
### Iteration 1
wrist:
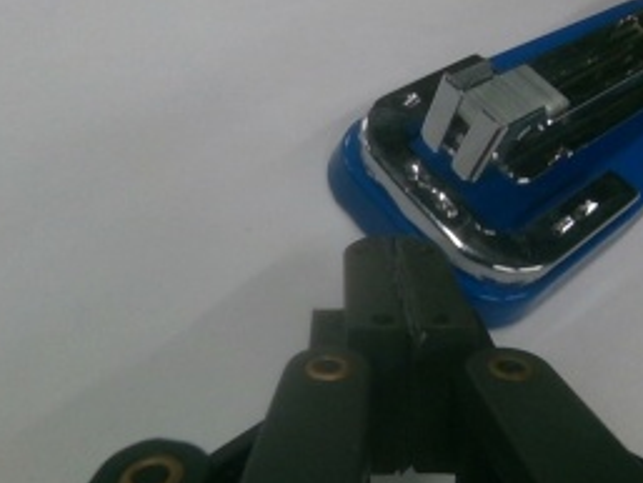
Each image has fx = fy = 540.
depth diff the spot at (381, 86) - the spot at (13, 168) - 3.0 cm
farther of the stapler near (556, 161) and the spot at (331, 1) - the spot at (331, 1)
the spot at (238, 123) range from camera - 13.4 cm
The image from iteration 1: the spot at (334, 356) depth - 6.9 cm

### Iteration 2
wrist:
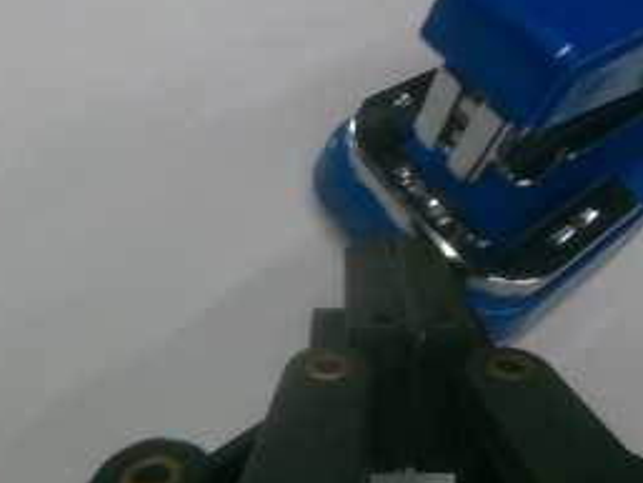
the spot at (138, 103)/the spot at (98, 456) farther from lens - the spot at (138, 103)
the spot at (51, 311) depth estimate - 9.9 cm
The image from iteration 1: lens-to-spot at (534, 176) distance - 10.5 cm
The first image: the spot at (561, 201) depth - 11.5 cm
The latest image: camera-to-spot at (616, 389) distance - 10.7 cm
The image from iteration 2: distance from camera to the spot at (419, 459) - 7.3 cm
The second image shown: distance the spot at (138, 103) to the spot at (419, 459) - 9.9 cm
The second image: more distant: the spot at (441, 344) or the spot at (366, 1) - the spot at (366, 1)
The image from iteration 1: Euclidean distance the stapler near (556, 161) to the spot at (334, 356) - 6.8 cm
